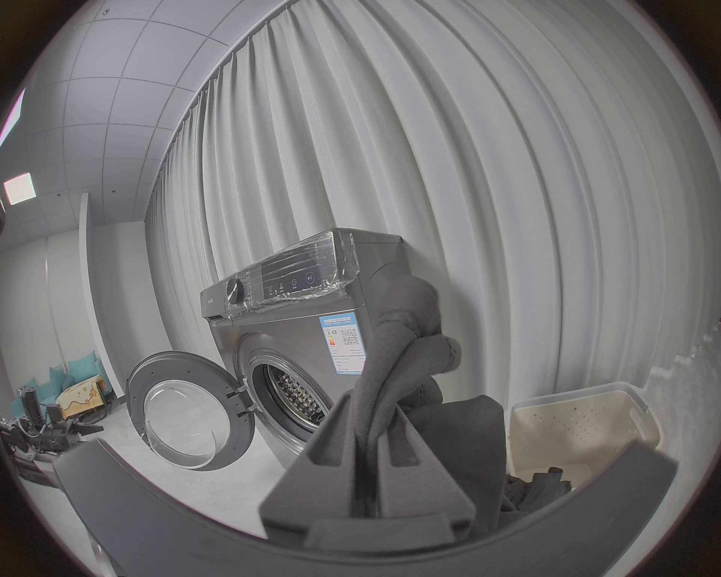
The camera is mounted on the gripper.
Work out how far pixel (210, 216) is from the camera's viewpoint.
1.089 m
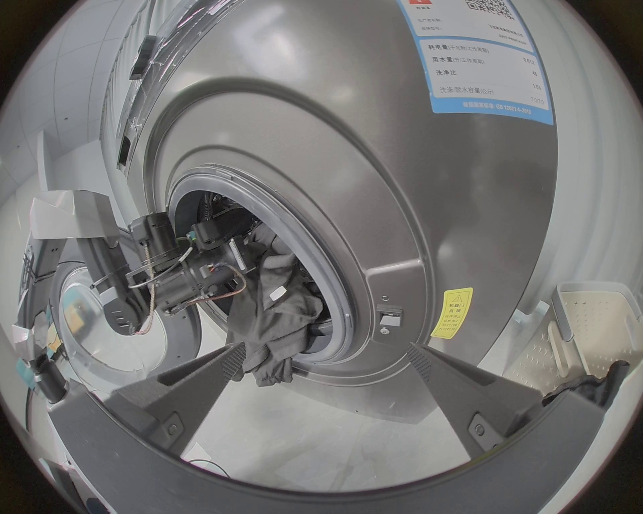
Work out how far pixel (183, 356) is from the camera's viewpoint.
0.326 m
